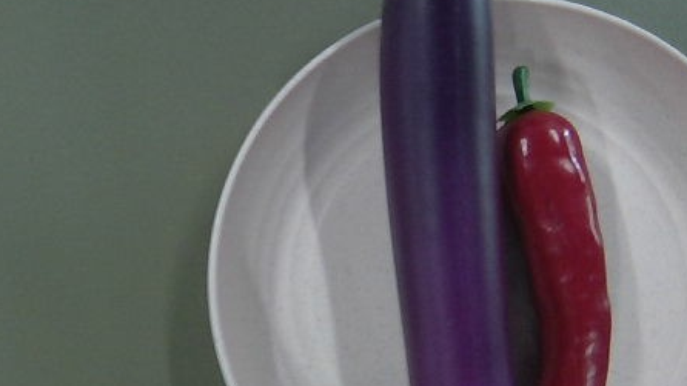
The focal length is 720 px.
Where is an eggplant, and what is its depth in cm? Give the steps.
Location: (435, 63)
Edges: (395, 263), (503, 256)
Apparent size = √((503 − 395)² + (263 − 256)²) = 108 px
Real size ≈ 3.7 cm
Distance from the camera = focal length × real size / apparent size = 720 × 3.7 / 108 = 24.7 cm
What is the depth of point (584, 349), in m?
0.271
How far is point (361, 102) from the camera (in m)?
0.284
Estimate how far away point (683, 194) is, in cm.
27.7
